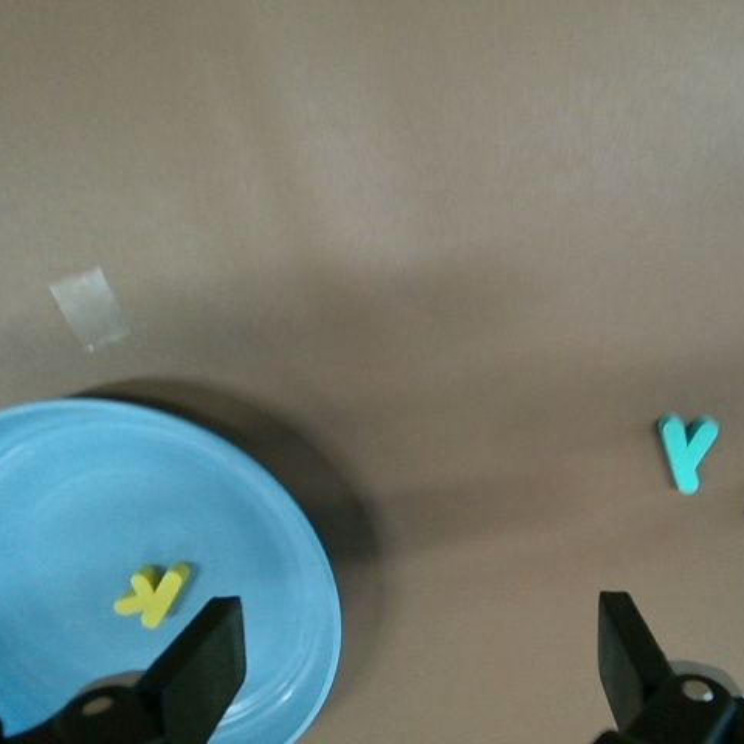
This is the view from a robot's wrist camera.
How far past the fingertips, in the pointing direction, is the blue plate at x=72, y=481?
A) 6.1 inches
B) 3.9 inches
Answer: B)
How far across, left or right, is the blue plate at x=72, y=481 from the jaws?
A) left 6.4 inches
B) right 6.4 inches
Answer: A)
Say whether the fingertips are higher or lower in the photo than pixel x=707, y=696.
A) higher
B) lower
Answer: A)
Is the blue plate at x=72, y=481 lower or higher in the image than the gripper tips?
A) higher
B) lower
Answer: A)
